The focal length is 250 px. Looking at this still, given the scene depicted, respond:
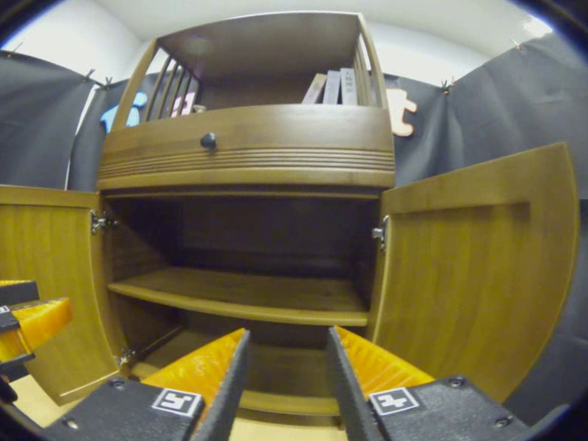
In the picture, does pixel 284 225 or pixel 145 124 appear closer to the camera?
pixel 145 124

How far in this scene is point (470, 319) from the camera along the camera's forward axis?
0.475 ft

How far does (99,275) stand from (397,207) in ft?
1.907

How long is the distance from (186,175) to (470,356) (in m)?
0.457

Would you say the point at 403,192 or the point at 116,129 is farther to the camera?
the point at 116,129

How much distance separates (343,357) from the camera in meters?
0.104

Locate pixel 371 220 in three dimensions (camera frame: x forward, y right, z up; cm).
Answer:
(44.1, 14.4, 0.0)

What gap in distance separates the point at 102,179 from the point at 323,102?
61.5cm

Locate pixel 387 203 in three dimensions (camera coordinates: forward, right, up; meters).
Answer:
(0.342, 0.137, 0.030)

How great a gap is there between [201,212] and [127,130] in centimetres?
39.1

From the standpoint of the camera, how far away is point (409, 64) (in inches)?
42.55

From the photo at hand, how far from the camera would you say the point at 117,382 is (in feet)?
0.183

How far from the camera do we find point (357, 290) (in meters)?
0.530

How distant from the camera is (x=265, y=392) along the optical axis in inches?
18.69

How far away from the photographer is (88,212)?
364 millimetres

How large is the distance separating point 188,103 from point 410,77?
1191 millimetres

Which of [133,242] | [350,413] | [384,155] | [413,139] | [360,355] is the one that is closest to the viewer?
[350,413]

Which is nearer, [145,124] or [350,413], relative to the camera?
[350,413]

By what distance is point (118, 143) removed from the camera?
0.389 meters

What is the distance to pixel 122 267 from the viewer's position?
0.469 meters

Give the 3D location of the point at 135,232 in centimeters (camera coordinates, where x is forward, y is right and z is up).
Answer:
(52.3, -39.5, -2.8)

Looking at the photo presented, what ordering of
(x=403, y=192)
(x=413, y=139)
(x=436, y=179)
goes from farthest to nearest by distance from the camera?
(x=413, y=139) → (x=403, y=192) → (x=436, y=179)

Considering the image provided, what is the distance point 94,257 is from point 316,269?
1.917ft
